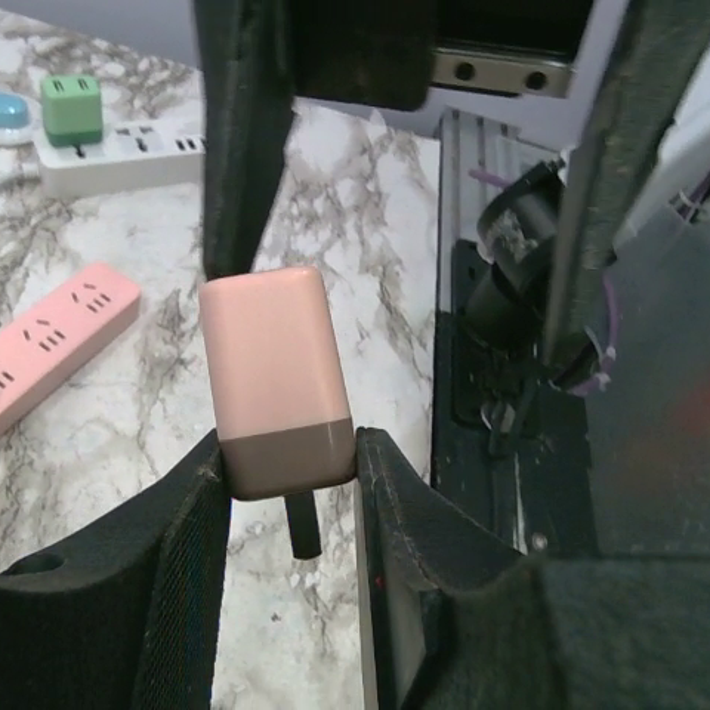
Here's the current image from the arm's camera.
- For someone being photographed and looking back at this camera, is the teal plug on their left or right?
A. right B. left
- A.
- Suppose the arm on whichever side of the frame is closer handles the teal plug. Is that the left-side arm?
A. no B. yes
- B.
